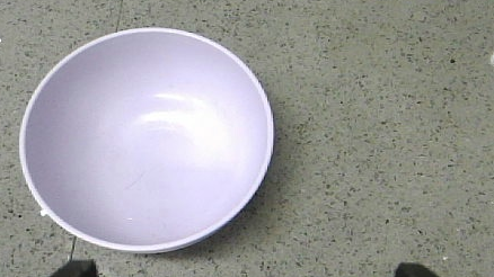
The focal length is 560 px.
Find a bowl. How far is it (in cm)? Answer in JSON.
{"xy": [148, 130], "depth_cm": 34.8}
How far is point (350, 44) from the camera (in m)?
0.397
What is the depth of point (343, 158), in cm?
36.0
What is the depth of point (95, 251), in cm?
33.0
